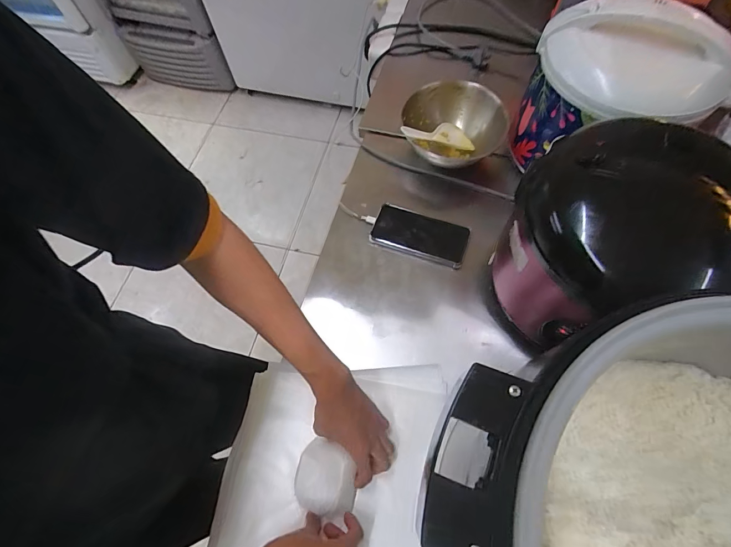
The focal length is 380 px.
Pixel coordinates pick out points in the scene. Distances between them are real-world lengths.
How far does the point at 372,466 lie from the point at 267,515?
0.501 ft

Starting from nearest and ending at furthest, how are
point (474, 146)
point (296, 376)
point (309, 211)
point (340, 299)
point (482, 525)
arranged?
1. point (482, 525)
2. point (296, 376)
3. point (340, 299)
4. point (474, 146)
5. point (309, 211)

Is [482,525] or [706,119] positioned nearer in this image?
[482,525]

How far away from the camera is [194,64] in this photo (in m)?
1.946

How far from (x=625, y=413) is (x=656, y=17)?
511 mm

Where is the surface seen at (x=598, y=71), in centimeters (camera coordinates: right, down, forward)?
(31.7, -27.5, 50.7)

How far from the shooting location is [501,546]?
22.5 cm

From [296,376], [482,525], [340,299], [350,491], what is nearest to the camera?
[482,525]

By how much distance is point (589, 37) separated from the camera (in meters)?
0.514

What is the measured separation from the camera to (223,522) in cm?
48.2

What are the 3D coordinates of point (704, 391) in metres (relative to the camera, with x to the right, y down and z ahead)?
(0.327, 0.113, 0.359)

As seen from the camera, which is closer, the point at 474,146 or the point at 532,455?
the point at 532,455

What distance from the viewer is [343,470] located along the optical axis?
0.479 metres

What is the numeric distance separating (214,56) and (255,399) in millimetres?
1950

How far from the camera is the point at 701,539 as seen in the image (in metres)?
0.280

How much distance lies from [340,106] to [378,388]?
163.2 cm

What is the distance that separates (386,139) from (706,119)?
0.513 meters

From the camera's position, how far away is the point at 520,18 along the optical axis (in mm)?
948

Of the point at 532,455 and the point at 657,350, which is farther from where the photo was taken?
the point at 657,350

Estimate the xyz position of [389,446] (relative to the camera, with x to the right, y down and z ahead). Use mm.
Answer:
(32, 227, 493)

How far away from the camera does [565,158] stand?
1.371ft

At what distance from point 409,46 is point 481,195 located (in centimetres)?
43.1

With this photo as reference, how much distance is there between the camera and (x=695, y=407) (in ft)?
1.193
